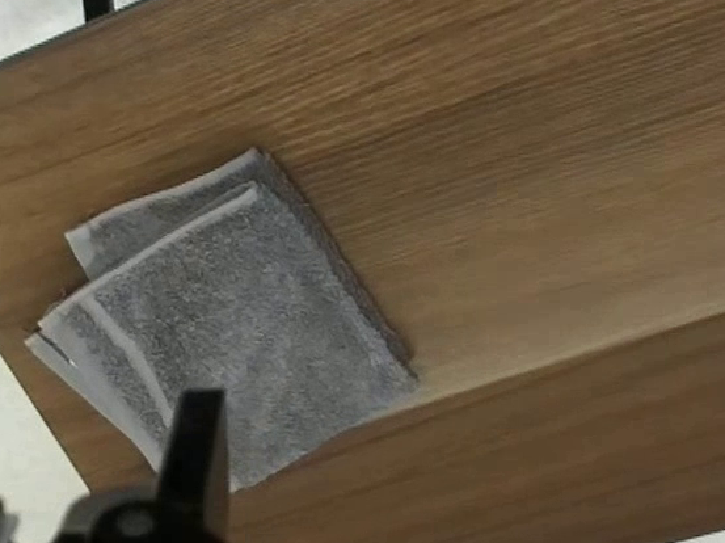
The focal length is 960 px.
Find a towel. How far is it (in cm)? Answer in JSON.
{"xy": [251, 328], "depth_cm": 54.2}
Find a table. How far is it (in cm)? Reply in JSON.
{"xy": [670, 171], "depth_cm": 51.9}
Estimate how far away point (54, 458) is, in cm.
146.2
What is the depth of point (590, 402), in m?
0.596
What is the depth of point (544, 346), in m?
0.576
